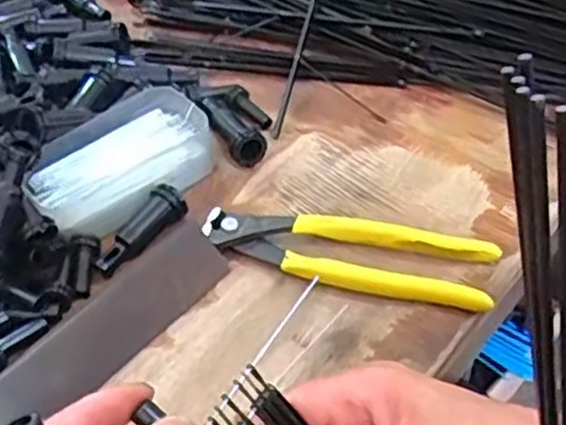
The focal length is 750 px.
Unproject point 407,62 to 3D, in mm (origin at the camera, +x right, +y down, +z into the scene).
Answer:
(90, -108, 551)

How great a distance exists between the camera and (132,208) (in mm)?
470

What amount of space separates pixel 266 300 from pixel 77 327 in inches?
4.16

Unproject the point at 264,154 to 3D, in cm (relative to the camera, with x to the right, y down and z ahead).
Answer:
(-1.3, -3.8, 50.5)

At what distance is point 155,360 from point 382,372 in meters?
0.160

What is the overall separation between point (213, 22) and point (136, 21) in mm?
71

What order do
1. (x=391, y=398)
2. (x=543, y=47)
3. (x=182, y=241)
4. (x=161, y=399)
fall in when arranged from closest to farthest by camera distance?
(x=391, y=398)
(x=161, y=399)
(x=182, y=241)
(x=543, y=47)

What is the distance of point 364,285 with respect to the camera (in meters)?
0.417

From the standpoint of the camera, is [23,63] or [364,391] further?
[23,63]

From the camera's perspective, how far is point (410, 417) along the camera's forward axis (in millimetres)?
270

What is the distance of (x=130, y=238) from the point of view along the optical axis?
1.460 feet

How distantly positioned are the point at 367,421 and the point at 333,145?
26.7 cm

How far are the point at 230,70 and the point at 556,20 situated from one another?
235 millimetres

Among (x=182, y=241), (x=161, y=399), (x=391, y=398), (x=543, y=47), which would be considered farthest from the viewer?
(x=543, y=47)

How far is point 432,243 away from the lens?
0.428 meters

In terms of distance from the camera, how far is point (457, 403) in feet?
0.893

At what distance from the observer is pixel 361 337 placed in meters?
0.400

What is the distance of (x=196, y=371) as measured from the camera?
1.290ft

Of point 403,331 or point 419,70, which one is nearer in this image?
point 403,331

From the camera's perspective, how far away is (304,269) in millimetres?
426

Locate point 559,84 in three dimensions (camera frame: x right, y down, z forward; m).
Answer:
(0.190, -0.087, 0.525)

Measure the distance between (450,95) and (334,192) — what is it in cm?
12.0

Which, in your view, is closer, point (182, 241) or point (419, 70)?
point (182, 241)
